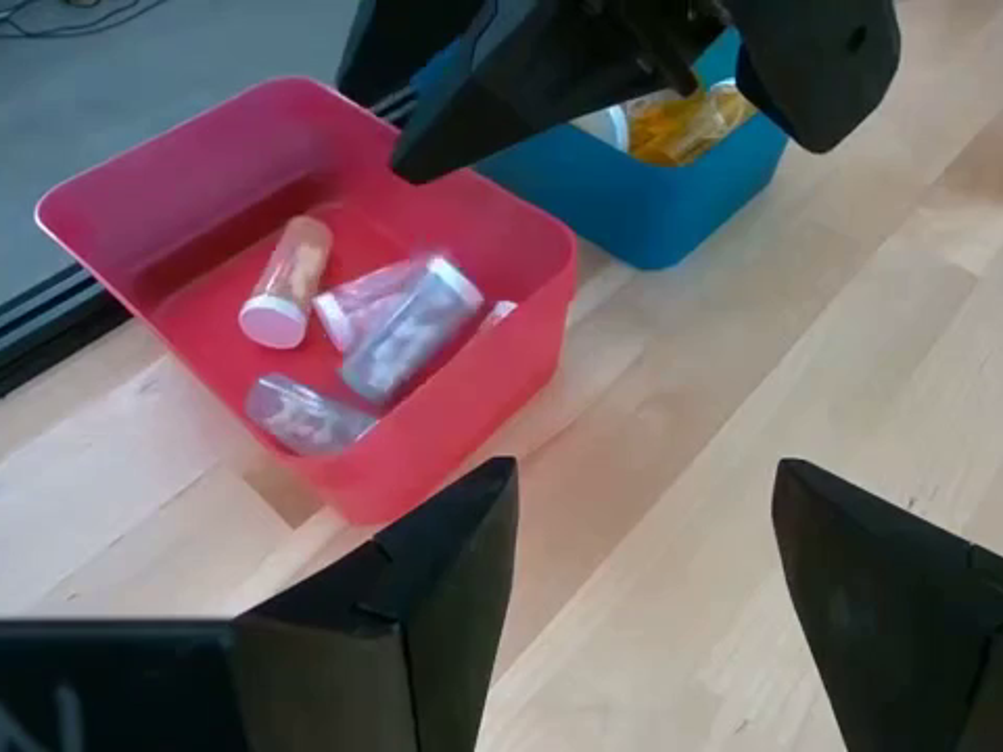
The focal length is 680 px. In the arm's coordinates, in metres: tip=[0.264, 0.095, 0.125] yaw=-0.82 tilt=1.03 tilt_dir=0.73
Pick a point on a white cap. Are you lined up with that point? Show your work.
White cap: at (272, 320)
Going straight down, the gripper lands at: (598, 712)
Gap right in the picture ≈ -0.139 m
Gap up in the picture ≈ 0.149 m
Picture right, in the arm's axes = (cos(yaw), sin(yaw)) = (cos(-0.82), sin(-0.82)) = (0.682, -0.731)
Picture up, in the arm's axes = (-sin(yaw), cos(yaw)) = (0.731, 0.682)
Move = gap right × picture right + gap up × picture up = -0.139 × (0.682, -0.731) + 0.149 × (0.731, 0.682) = (0.014, 0.203) m
Target = tip + move = (0.264, 0.095) + (0.014, 0.203) = (0.278, 0.298) m
Length of the move = √(0.014² + 0.203²) = 0.203 m
Lined up (within 0.02 m)? 0.203 ≥ 0.02, so no
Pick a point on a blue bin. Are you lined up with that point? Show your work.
Blue bin: at (644, 207)
Going straight down, the gripper lands at: (598, 712)
Gap right in the picture ≈ 0.020 m
Gap up in the picture ≈ 0.195 m
Picture right, in the arm's axes = (cos(yaw), sin(yaw)) = (cos(-0.82), sin(-0.82)) = (0.682, -0.731)
Picture up, in the arm's axes = (-sin(yaw), cos(yaw)) = (0.731, 0.682)
Move = gap right × picture right + gap up × picture up = 0.020 × (0.682, -0.731) + 0.195 × (0.731, 0.682) = (0.156, 0.118) m
Target = tip + move = (0.264, 0.095) + (0.156, 0.118) = (0.420, 0.213) m
Length of the move = √(0.156² + 0.118²) = 0.196 m
Lined up (within 0.02 m)? 0.196 ≥ 0.02, so no
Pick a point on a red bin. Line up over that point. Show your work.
Red bin: at (170, 218)
Going straight down, the gripper lands at: (598, 712)
Gap right in the picture ≈ -0.188 m
Gap up in the picture ≈ 0.187 m
Picture right, in the arm's axes = (cos(yaw), sin(yaw)) = (cos(-0.82), sin(-0.82)) = (0.682, -0.731)
Picture up, in the arm's axes = (-sin(yaw), cos(yaw)) = (0.731, 0.682)
Move = gap right × picture right + gap up × picture up = -0.188 × (0.682, -0.731) + 0.187 × (0.731, 0.682) = (0.008, 0.265) m
Target = tip + move = (0.264, 0.095) + (0.008, 0.265) = (0.272, 0.360) m
Length of the move = √(0.008² + 0.265²) = 0.265 m
Lined up before moving (within 0.02 m)? 0.265 ≥ 0.02, so no
